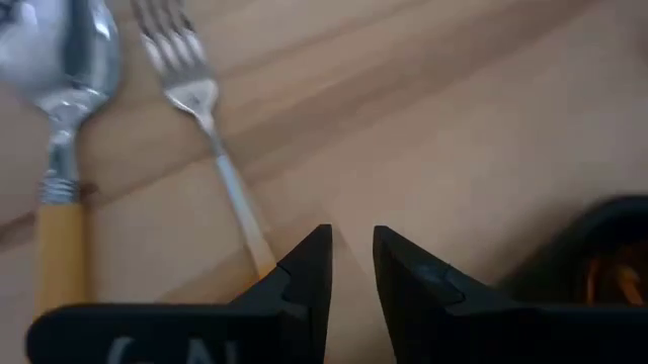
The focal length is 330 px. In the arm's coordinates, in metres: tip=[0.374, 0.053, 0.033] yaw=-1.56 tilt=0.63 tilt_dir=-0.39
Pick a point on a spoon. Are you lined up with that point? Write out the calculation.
Spoon: pixel (61, 91)
Where the gripper would land if it went straight down: (326, 246)
Offset right in the picture: about -0.105 m
Offset up in the picture: about 0.055 m
Picture right, in the arm's axes = (cos(yaw), sin(yaw)) = (cos(-1.56), sin(-1.56)) = (0.011, -1.000)
Picture up, in the arm's axes = (-sin(yaw), cos(yaw)) = (1.000, 0.011)
Move = offset right * picture right + offset up * picture up = -0.105 * (0.011, -1.000) + 0.055 * (1.000, 0.011) = (0.054, 0.106) m
Target = tip + move = (0.374, 0.053) + (0.054, 0.106) = (0.428, 0.159) m
Distance to move = sqrt(0.054^2 + 0.106^2) = 0.119 m
Lined up (within 0.02 m)? 0.119 >= 0.02, so no
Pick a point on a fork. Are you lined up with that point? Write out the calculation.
Fork: pixel (197, 101)
Where the gripper would land if it went straight down: (326, 246)
Offset right in the picture: about -0.057 m
Offset up in the picture: about 0.060 m
Picture right, in the arm's axes = (cos(yaw), sin(yaw)) = (cos(-1.56), sin(-1.56)) = (0.011, -1.000)
Picture up, in the arm's axes = (-sin(yaw), cos(yaw)) = (1.000, 0.011)
Move = offset right * picture right + offset up * picture up = -0.057 * (0.011, -1.000) + 0.060 * (1.000, 0.011) = (0.059, 0.058) m
Target = tip + move = (0.374, 0.053) + (0.059, 0.058) = (0.433, 0.111) m
Distance to move = sqrt(0.059^2 + 0.058^2) = 0.083 m
Lined up (within 0.02 m)? 0.083 >= 0.02, so no
